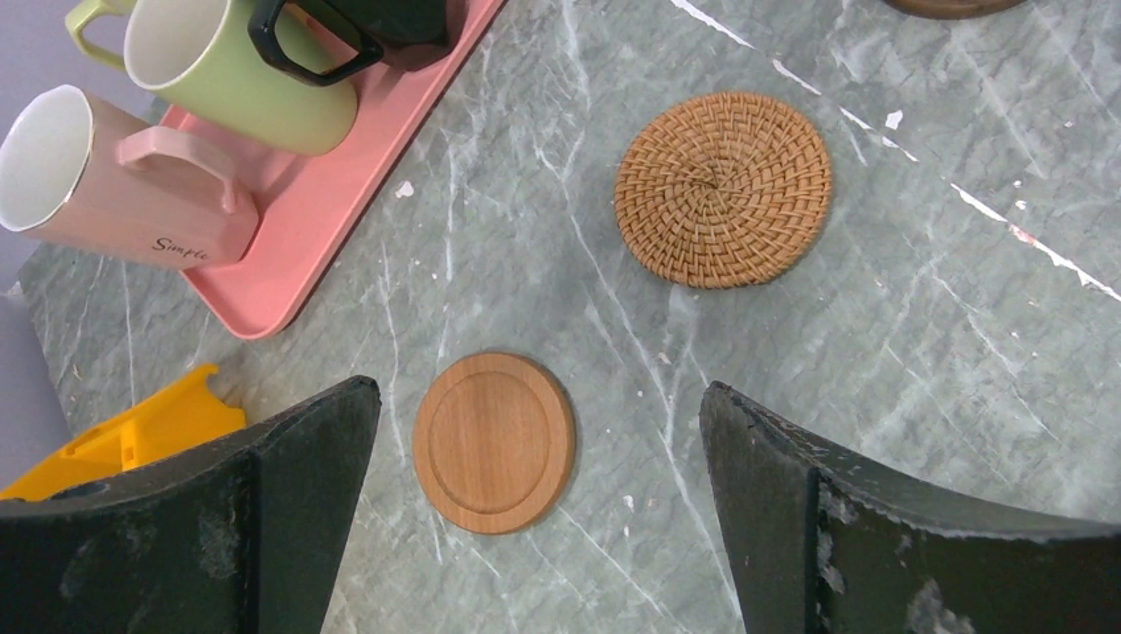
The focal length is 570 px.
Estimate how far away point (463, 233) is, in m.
0.32
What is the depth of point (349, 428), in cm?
13.0
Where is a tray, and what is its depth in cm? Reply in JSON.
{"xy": [313, 190], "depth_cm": 37.4}
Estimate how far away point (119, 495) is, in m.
0.07
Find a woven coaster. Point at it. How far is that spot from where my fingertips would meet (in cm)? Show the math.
Where the fingertips would meet: pixel (535, 387), depth ≈ 14.9 cm
Woven coaster: pixel (726, 177), depth ≈ 26.5 cm
Ahead = object depth - fingertip depth = 26.5 - 14.9 = 11.6 cm
Right of the fingertips ≈ 8.4 cm
Down from the fingertips ≈ -8.4 cm
Straight-line distance = √(ahead² + right² + down²) = √(11.6² + 8.4² + (-8.4)²) = 16.6 cm
